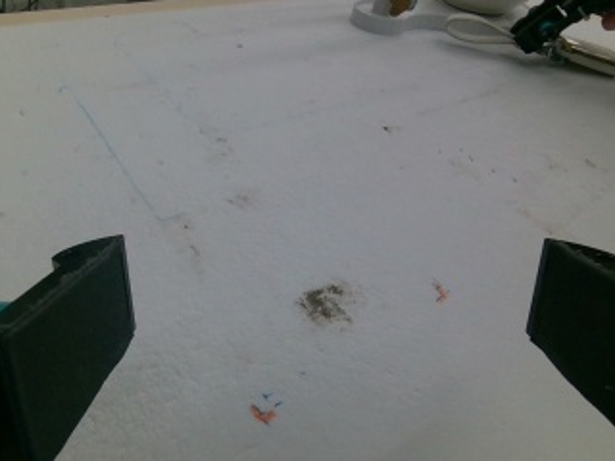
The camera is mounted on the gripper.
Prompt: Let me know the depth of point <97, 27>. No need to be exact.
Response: About 13 inches.

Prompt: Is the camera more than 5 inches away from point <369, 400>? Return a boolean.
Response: True

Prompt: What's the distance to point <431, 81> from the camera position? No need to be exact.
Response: Estimated at 14 inches.

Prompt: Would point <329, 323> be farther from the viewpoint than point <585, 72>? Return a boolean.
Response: False

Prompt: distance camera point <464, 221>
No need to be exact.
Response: About 9 inches from the camera.

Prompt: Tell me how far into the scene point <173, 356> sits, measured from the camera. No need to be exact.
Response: Close to 6 inches.

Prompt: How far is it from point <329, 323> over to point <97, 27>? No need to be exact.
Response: Estimated: 13 inches.

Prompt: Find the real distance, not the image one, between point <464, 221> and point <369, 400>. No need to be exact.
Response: They're about 5 inches apart.

